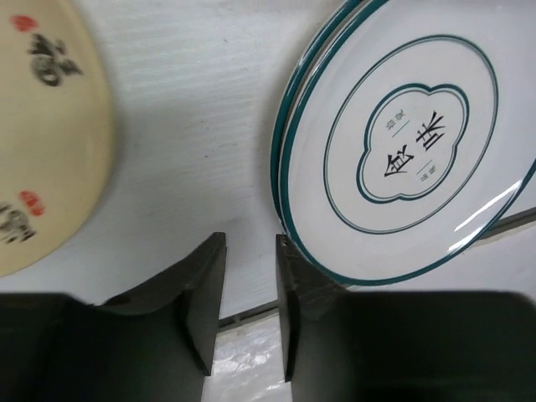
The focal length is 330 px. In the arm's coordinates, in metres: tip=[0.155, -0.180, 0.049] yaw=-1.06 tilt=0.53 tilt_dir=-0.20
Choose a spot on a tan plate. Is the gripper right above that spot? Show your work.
Tan plate: at (42, 126)
Spot straight below the gripper: (227, 203)
Gap right in the picture ≈ -0.077 m
Gap up in the picture ≈ 0.051 m
Picture right, in the arm's axes = (cos(yaw), sin(yaw)) = (cos(-1.06), sin(-1.06)) = (0.489, -0.872)
Picture up, in the arm's axes = (-sin(yaw), cos(yaw)) = (0.872, 0.489)
Move = gap right * picture right + gap up * picture up = -0.077 * (0.489, -0.872) + 0.051 * (0.872, 0.489) = (0.007, 0.092) m
Target = tip + move = (0.155, -0.180) + (0.007, 0.092) = (0.162, -0.088) m
Distance to move = sqrt(0.007^2 + 0.092^2) = 0.092 m
Lined up (within 0.02 m)? 0.092 >= 0.02, so no
